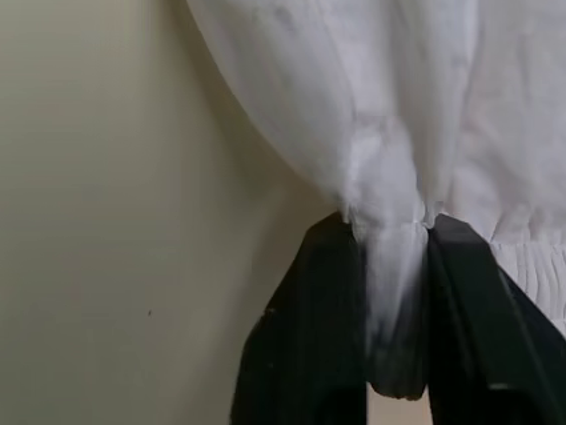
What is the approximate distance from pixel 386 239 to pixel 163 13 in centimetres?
5.2

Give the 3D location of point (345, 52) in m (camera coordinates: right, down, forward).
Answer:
(0.009, -0.024, 0.076)

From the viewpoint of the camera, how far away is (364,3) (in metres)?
0.075

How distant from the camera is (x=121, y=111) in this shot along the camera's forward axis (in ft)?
0.292

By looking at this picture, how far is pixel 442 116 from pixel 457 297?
2.9cm

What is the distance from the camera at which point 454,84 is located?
8.0 cm

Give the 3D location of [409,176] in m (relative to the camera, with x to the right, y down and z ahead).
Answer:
(0.020, -0.006, 0.080)

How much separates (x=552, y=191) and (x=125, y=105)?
3.21 inches

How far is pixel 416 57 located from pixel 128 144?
0.163 feet

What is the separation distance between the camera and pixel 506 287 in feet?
0.221

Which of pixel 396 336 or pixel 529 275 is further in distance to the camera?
pixel 529 275

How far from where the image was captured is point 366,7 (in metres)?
0.075

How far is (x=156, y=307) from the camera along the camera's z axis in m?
0.098

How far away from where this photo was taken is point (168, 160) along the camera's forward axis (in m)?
0.094

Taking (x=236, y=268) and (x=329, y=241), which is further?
(x=236, y=268)

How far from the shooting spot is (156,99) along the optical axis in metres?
0.091

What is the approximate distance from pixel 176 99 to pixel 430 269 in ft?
0.169

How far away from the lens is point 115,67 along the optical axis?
0.285 ft

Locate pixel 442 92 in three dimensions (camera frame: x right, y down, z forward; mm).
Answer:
(25, -19, 79)

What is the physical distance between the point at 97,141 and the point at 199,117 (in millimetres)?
17

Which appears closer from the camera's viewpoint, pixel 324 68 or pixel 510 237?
pixel 324 68
